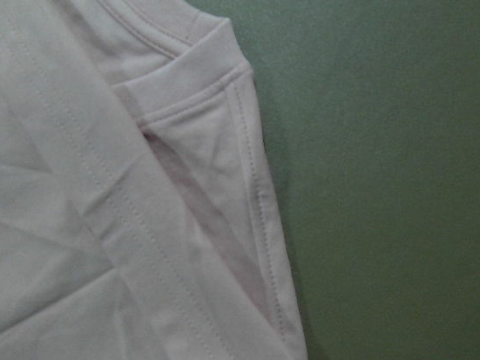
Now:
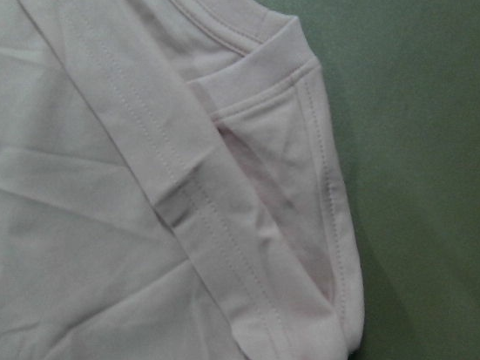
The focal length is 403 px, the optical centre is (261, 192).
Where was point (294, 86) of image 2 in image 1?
[224, 91]
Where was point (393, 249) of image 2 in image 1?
[324, 259]
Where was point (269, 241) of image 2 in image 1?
[199, 252]
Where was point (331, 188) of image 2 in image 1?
[261, 196]
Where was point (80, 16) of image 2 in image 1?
[3, 16]
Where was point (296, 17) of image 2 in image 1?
[228, 19]
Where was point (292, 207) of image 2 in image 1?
[221, 215]
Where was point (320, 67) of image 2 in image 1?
[251, 71]
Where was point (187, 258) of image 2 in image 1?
[112, 268]
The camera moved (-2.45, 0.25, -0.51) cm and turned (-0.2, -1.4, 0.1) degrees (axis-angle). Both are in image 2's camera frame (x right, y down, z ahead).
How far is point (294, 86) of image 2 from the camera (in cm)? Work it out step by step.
Same point in image 1: (224, 91)
Lens distortion: small
Without the rotation = (224, 91) rotated by (0.2, 1.4, -0.1) degrees = (234, 90)
Disparity in x = 234 - 294 = -60 px
Pixels from centre = 234 - 261 = -27 px
Depth = (focal length * move right - pixels from centre * move ahead) / disparity = (403 * (-2.45) - (-27) * (-0.51)) / (-60) = (-987.35 - 13.77) / (-60) = -1001.12 / (-60) = 16.7 cm
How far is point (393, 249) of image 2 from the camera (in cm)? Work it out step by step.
Same point in image 1: (324, 259)
Lens distortion: small
Without the rotation = (324, 259) rotated by (0.2, 1.4, -0.1) degrees = (334, 258)
Disparity in x = 334 - 393 = -59 px
Pixels from centre = 334 - 261 = 73 px
Depth = (focal length * move right - pixels from centre * move ahead) / disparity = (403 * (-2.45) - 73 * (-0.51)) / (-59) = (-987.35 - (-37.23)) / (-59) = -950.12 / (-59) = 16.1 cm
